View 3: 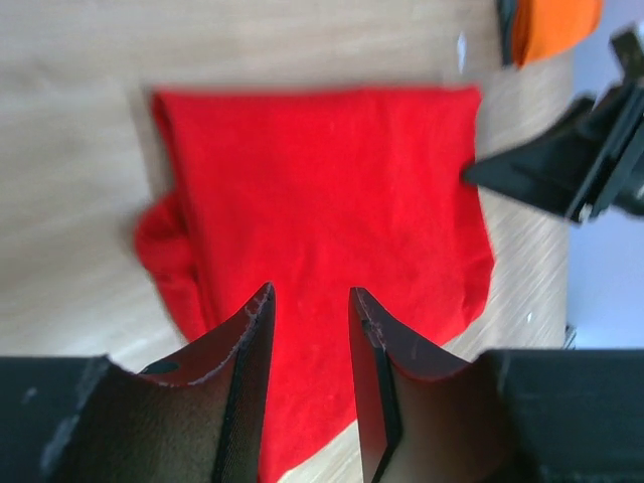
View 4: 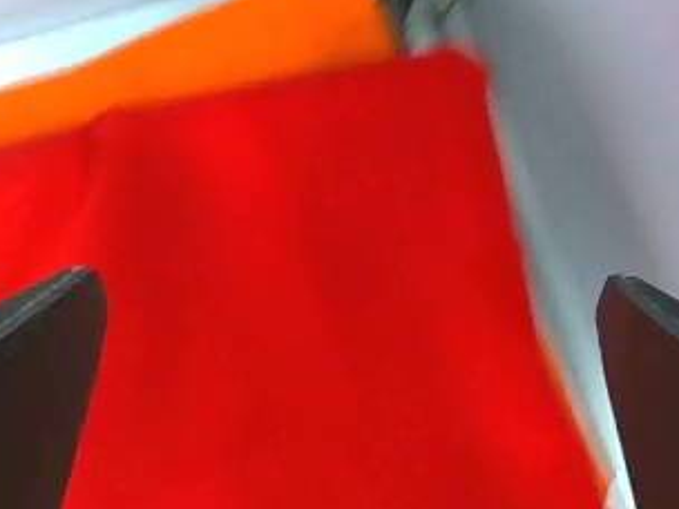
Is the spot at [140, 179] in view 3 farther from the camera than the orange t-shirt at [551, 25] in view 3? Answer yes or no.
No
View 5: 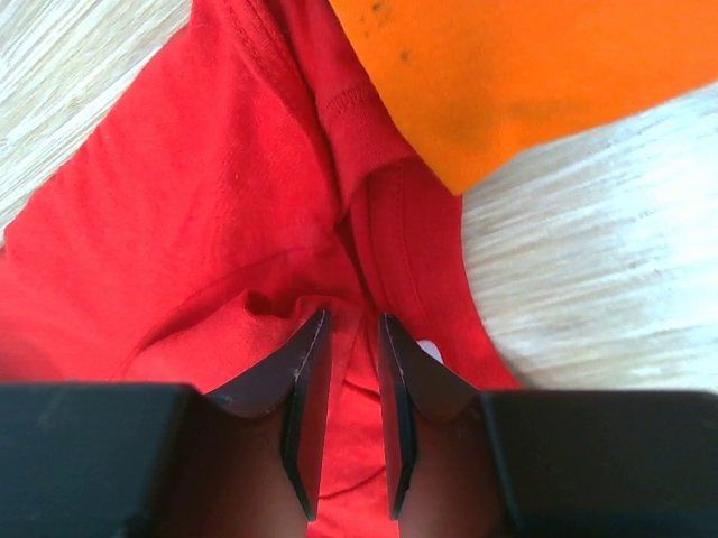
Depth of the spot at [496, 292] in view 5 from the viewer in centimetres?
~14.3 centimetres
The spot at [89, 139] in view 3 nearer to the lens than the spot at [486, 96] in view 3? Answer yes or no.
Yes
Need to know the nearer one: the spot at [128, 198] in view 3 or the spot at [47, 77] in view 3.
The spot at [47, 77] in view 3
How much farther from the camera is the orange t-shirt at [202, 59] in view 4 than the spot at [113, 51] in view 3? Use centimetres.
11.4 centimetres
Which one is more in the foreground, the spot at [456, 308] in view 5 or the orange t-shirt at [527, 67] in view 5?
The orange t-shirt at [527, 67] in view 5
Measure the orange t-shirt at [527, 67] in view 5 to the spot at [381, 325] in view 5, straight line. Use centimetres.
~8.0 centimetres
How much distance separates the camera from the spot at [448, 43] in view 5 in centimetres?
~9.3 centimetres
